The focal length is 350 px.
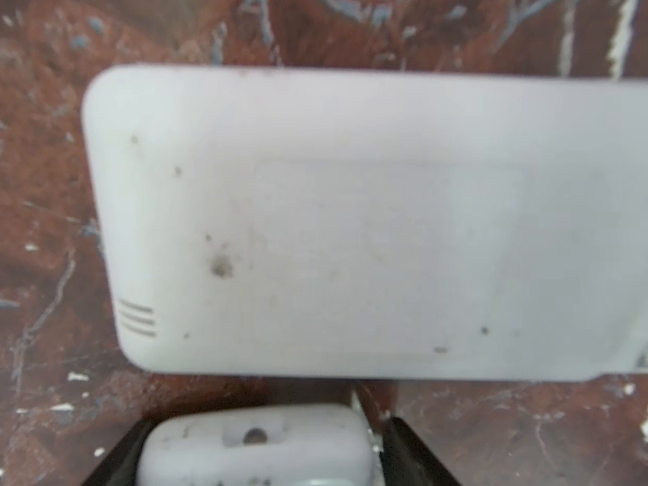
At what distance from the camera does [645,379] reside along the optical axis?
4.25 inches

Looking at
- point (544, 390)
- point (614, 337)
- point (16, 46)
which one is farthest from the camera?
point (544, 390)

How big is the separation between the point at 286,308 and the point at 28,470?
97mm

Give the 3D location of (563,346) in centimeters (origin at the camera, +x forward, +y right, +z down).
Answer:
(7.3, 4.3, 1.8)

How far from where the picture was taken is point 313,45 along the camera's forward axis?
0.061 meters

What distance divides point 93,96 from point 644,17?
93 millimetres

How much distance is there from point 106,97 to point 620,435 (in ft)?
0.500

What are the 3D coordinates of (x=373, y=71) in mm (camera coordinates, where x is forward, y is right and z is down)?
(65, 8, -29)

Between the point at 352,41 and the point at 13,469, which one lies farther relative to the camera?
the point at 13,469

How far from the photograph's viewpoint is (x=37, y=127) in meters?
0.058

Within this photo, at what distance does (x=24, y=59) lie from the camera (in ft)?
0.175

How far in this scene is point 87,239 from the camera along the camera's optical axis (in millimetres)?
67

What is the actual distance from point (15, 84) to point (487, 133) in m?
0.079

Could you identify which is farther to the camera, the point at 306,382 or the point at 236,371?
the point at 306,382

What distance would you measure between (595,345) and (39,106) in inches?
4.36

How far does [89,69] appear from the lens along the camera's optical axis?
5.6cm

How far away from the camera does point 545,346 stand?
0.072m

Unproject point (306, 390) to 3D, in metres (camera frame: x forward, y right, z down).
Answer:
(0.092, -0.005, 0.036)

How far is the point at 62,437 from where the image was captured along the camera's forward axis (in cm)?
8.7

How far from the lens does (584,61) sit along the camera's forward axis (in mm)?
71

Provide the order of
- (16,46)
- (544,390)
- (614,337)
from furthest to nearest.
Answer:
(544,390) > (614,337) > (16,46)

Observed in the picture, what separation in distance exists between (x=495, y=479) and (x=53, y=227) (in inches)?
5.46

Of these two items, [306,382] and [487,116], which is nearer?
[487,116]
